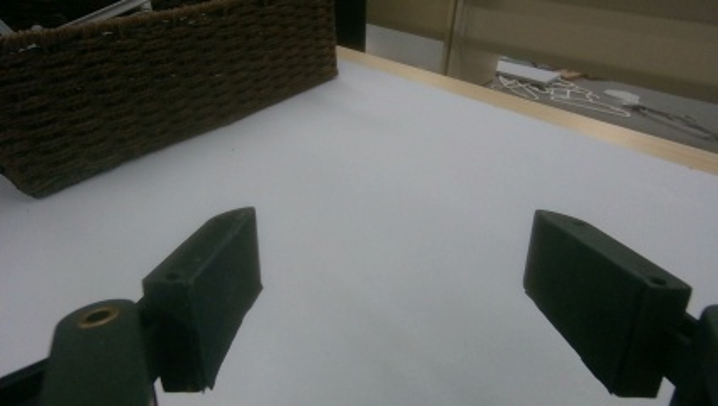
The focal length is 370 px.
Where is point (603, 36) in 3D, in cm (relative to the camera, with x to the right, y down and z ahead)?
(87.5, -59.4, 130.1)

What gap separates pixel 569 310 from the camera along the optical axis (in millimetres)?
86

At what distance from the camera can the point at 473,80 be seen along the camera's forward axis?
1.993m

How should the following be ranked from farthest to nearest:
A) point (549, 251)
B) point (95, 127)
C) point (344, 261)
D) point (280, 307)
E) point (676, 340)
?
point (95, 127)
point (344, 261)
point (280, 307)
point (549, 251)
point (676, 340)

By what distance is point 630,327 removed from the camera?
6.9cm

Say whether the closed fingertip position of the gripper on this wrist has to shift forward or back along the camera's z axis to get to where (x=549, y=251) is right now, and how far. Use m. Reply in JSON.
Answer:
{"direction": "back", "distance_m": 0.020}

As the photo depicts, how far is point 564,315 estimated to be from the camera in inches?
3.45

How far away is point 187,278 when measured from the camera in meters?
0.065

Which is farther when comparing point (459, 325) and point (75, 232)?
point (75, 232)

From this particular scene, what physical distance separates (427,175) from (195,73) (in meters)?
0.251

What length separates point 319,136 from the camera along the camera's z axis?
1.286 feet

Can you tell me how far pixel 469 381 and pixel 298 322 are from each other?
0.332ft

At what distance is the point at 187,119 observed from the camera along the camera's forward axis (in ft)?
1.240

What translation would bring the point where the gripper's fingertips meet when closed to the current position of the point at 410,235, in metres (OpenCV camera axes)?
(0.031, 0.018, 0.165)

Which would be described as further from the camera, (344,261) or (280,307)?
(344,261)

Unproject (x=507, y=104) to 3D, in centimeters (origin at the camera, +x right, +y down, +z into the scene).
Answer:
(19.8, -13.2, 48.9)

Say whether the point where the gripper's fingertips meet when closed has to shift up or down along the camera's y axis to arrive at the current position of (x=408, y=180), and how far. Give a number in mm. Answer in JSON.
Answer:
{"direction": "up", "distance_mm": 27}

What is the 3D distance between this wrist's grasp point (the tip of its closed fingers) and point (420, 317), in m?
0.131

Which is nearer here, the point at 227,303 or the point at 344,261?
the point at 227,303

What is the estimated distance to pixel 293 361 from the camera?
202 millimetres

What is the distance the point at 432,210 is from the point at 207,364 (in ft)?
0.809

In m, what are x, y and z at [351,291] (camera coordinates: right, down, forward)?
(-0.004, 0.057, 0.238)

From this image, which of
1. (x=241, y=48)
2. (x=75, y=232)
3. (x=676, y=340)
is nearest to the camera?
(x=676, y=340)

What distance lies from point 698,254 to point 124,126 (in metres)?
0.477

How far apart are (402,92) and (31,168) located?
0.391 m

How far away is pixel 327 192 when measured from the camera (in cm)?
31.9

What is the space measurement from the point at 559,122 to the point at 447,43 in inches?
55.22
